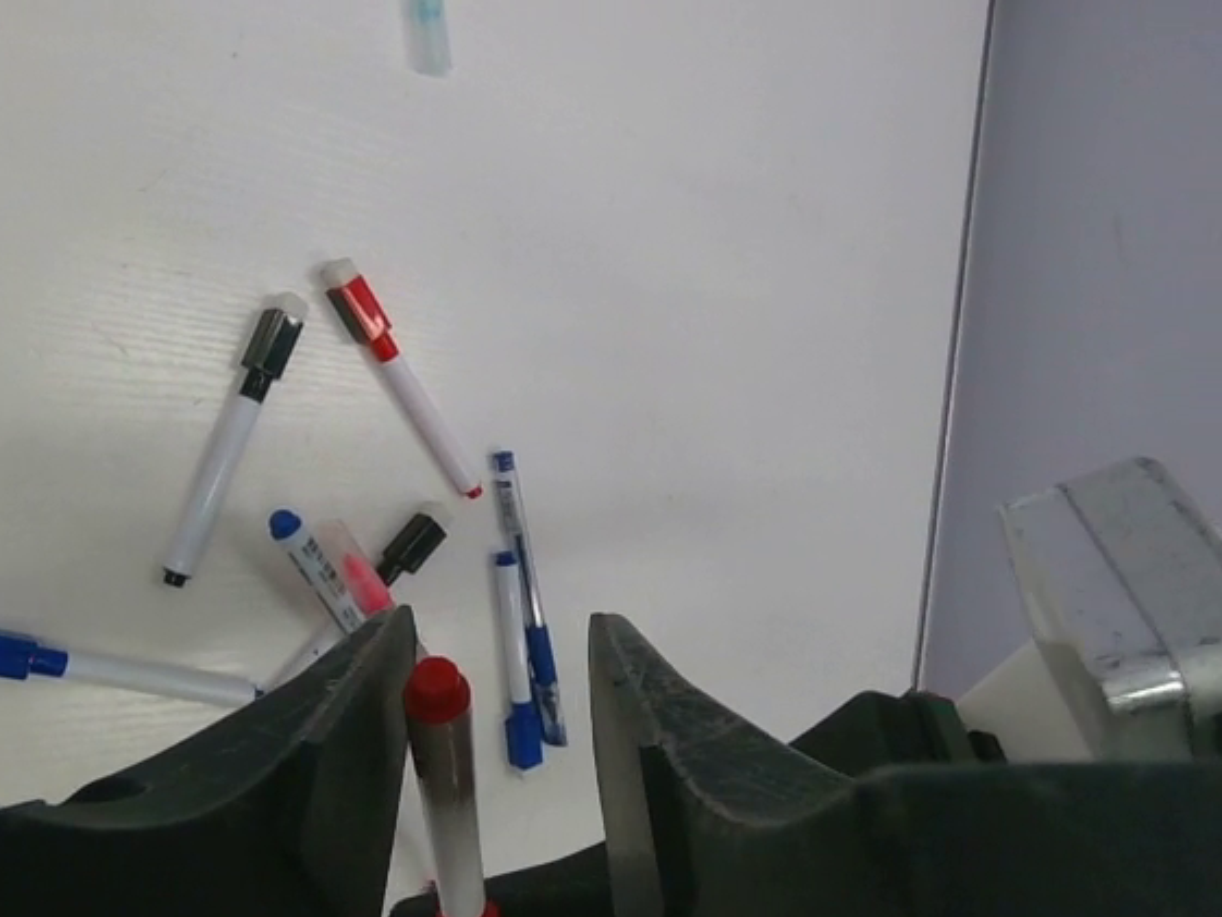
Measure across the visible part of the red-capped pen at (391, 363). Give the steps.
Physical span ≈ 11.2 cm
Opposite edges: (329, 262), (474, 497)
Apparent span = sqrt((474 - 329)^2 + (497 - 262)^2) = 276 px
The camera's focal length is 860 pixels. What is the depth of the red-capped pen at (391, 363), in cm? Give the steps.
Distance = focal length * physical span / apparent span = 860 * 11.2 / 276 = 34.9 cm
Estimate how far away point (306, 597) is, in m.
0.332
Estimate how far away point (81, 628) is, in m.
0.283
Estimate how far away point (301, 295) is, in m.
0.314
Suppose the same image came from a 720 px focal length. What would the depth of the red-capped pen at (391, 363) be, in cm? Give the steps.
Distance = focal length * physical span / apparent span = 720 * 11.2 / 276 = 29.2 cm
